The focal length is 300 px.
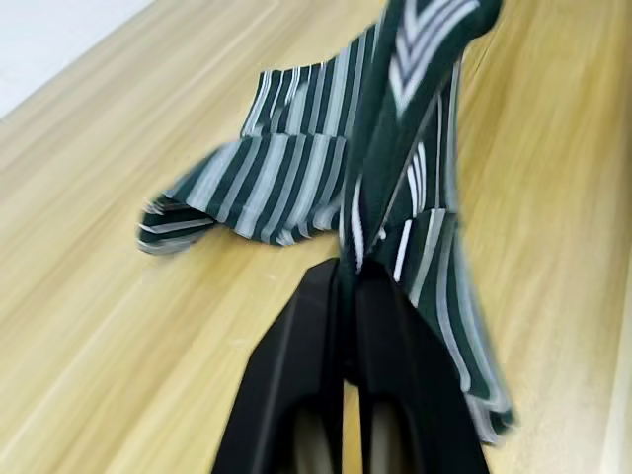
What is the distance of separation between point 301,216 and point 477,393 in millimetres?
149

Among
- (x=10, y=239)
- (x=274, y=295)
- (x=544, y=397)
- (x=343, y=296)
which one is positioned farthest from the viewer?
(x=10, y=239)

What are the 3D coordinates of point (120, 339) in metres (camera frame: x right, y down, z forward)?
(-0.146, 0.062, 0.217)

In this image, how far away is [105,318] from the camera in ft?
0.76

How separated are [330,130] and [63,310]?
0.892ft

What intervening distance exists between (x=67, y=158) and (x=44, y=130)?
0.404ft

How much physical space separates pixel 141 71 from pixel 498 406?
0.61 meters

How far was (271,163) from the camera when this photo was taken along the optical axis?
0.789 feet

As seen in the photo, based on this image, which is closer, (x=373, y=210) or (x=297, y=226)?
(x=373, y=210)

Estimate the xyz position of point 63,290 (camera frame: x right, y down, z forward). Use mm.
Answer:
(-227, 33, 261)

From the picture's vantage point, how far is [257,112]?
31.4 centimetres

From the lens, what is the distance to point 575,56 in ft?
0.82

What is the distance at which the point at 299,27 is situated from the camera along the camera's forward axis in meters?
0.42

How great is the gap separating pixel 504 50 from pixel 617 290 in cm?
24.2

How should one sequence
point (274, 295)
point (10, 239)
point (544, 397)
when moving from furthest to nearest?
point (10, 239), point (274, 295), point (544, 397)

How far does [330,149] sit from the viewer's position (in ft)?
0.78

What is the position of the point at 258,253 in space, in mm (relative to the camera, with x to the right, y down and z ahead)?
(-49, 0, 227)

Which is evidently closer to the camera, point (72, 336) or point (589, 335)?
point (589, 335)

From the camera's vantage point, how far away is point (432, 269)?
16.6cm

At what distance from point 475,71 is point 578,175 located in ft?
0.46

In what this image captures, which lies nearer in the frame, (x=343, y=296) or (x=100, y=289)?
(x=343, y=296)

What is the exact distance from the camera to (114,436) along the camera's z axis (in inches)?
7.03

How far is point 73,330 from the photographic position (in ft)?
0.77
